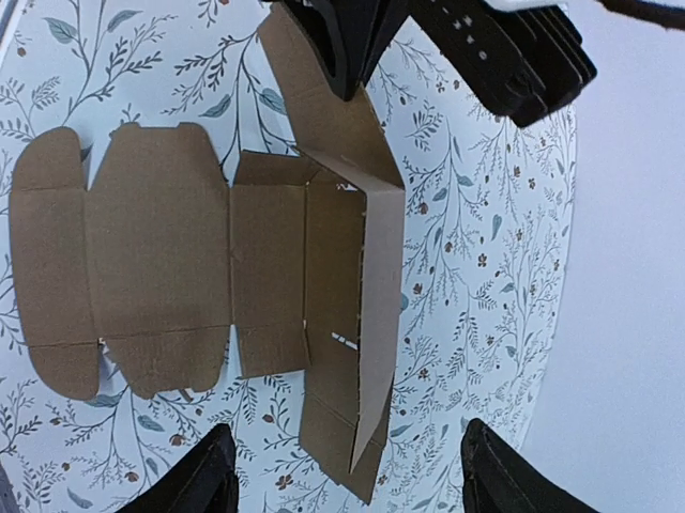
To hold on to the part of the box at pixel column 165, row 257 with a single half-width crop, which side should I cut away, right or left? right
Gust hitting the box at pixel column 165, row 257 on its centre-facing side: would it move left or right in the photo? left
